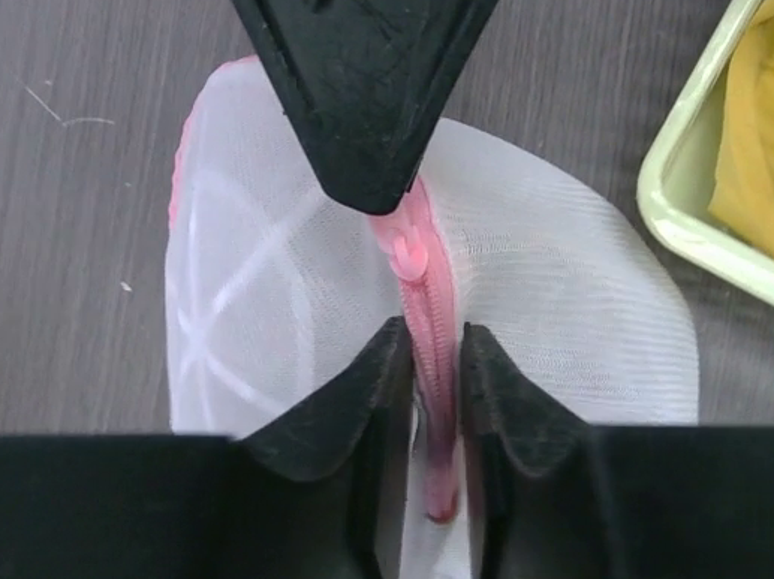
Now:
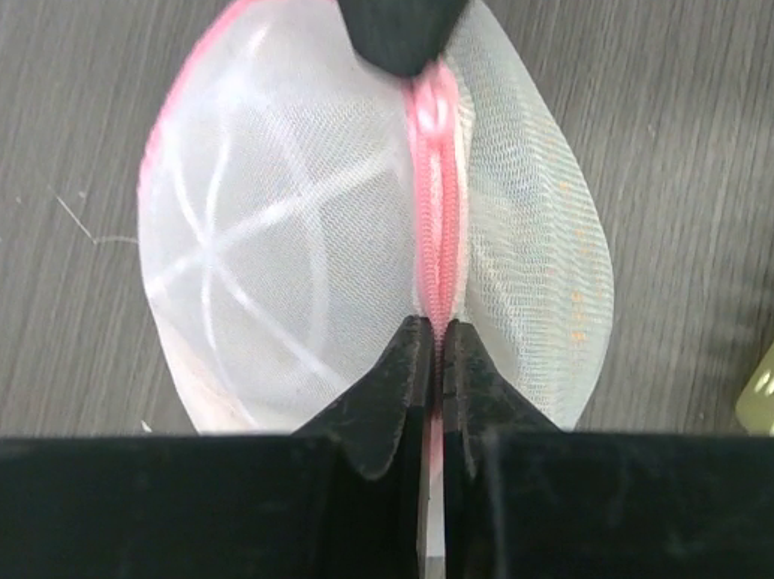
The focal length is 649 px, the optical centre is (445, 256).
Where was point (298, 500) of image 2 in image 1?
on the gripper
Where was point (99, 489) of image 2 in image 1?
on the gripper
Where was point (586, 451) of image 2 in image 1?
on the gripper
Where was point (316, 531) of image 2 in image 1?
on the gripper
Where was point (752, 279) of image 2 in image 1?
[656, 100]
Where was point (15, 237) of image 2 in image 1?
out of view
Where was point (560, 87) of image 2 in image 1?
out of view
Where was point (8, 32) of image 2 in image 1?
out of view
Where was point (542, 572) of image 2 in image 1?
on the gripper
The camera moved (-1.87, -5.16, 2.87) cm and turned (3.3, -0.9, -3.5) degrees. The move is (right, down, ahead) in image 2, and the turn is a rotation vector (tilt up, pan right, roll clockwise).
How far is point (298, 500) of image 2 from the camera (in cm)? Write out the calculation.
Same point in image 1: it moves with the camera, so can't triangulate
Depth ≈ 3.2 cm
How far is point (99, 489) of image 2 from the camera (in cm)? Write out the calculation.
Same point in image 1: it moves with the camera, so can't triangulate
Depth ≈ 3.2 cm
